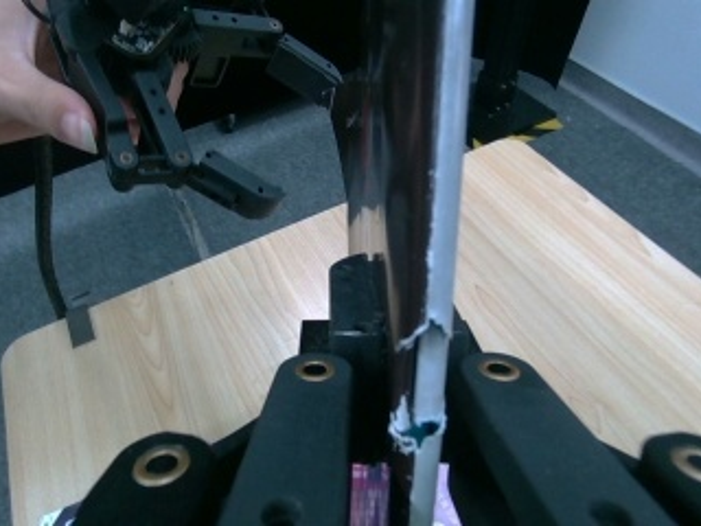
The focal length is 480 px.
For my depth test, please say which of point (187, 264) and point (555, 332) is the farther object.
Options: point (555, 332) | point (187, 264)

point (187, 264)

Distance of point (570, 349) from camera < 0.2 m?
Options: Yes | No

No

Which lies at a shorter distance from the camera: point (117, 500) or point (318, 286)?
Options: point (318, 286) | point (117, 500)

point (117, 500)

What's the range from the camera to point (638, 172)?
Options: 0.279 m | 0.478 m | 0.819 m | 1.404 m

1.404 m

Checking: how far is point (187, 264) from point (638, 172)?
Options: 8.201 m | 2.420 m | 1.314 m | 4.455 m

1.314 m

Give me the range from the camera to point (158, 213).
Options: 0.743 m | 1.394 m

1.394 m

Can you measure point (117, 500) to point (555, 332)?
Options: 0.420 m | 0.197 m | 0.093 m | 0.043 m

0.420 m

